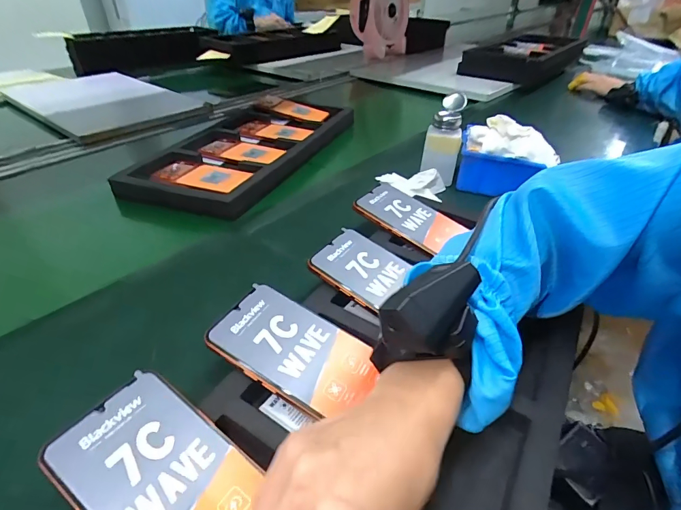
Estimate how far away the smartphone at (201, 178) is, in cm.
59.9
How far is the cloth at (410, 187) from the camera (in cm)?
59.3
